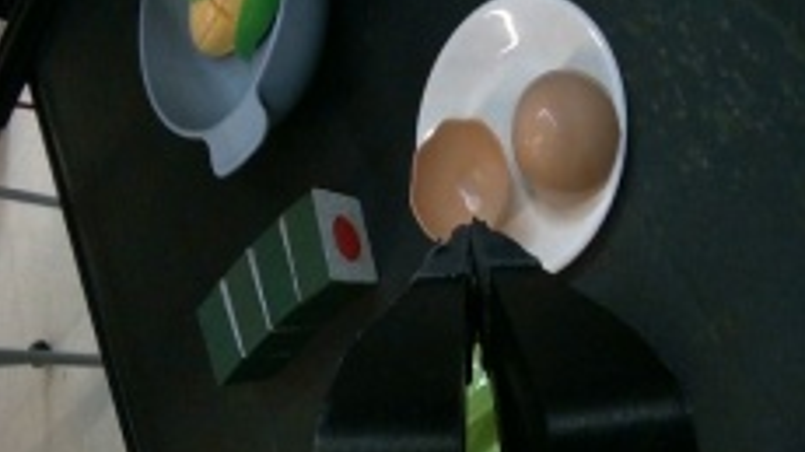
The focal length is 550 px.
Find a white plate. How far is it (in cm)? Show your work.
Position in the image: (505, 43)
Endpoints: (456, 34), (614, 193)
Apparent size = sqrt((614 - 456)^2 + (193 - 34)^2) = 224 px
True size ≈ 10.3 cm
Distance from the camera = focal length * true size / apparent size = 550 * 10.3 / 224 = 25.3 cm
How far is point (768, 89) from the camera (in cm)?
21.6
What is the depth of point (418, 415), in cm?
7.4
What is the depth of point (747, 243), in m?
0.212
